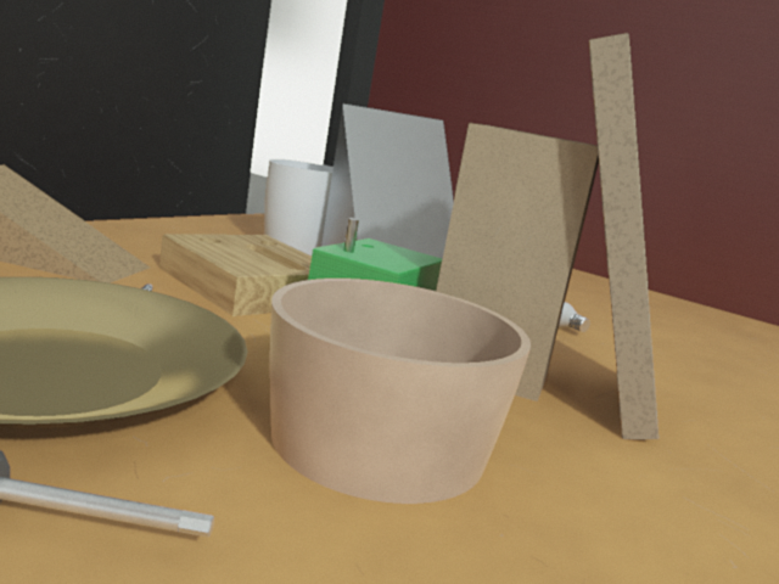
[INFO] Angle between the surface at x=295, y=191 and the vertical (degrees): 2
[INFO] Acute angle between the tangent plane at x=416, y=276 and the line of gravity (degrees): 0
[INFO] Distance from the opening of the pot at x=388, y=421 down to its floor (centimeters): 6.0
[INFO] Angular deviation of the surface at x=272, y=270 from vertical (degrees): 88
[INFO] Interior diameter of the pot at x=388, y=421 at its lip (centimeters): 10.7
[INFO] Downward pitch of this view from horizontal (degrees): 15
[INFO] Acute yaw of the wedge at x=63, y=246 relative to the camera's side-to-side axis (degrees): 11
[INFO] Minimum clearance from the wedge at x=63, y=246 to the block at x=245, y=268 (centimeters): 0.6
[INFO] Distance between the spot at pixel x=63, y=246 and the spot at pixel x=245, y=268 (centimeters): 13.0
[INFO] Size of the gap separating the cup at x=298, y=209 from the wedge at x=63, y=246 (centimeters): 13.2
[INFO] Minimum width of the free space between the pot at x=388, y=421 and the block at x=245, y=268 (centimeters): 12.4
